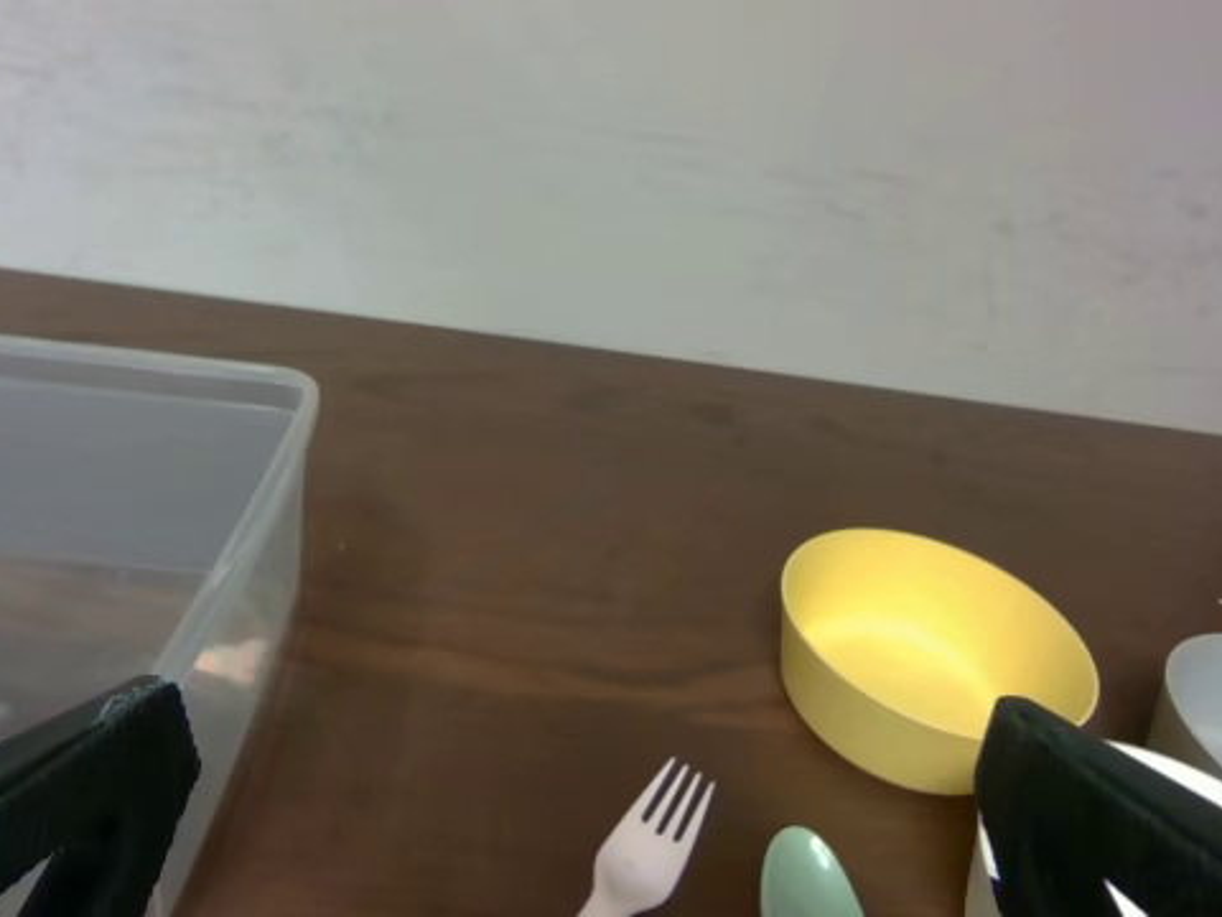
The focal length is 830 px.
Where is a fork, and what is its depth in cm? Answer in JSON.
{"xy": [645, 852], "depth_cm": 27.1}
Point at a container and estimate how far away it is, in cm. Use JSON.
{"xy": [922, 635], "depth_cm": 37.9}
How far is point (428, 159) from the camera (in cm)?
54.9
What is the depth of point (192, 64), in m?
0.524
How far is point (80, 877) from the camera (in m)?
0.082
